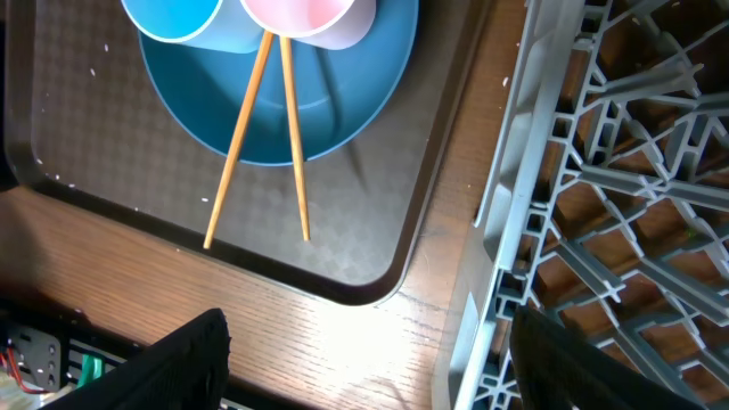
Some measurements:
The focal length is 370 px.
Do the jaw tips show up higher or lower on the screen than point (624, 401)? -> higher
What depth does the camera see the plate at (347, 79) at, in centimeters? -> around 28.0 centimetres
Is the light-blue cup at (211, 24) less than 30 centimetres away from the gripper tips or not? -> yep
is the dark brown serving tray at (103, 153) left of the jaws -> yep
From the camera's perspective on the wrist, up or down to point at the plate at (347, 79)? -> up
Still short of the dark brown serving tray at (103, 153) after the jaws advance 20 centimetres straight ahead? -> yep
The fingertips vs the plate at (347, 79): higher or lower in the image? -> lower
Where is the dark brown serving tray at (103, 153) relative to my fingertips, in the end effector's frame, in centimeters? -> left: 24.8 centimetres, down: 3.0 centimetres and forward: 26.3 centimetres
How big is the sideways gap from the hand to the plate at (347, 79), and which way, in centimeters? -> left: 1.2 centimetres
